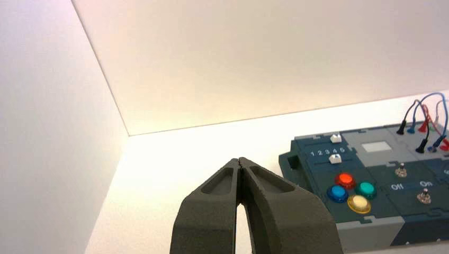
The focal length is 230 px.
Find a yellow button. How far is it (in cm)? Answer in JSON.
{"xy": [359, 205], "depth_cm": 35.0}
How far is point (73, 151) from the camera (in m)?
0.451
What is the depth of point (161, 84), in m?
0.638
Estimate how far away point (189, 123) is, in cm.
71.5
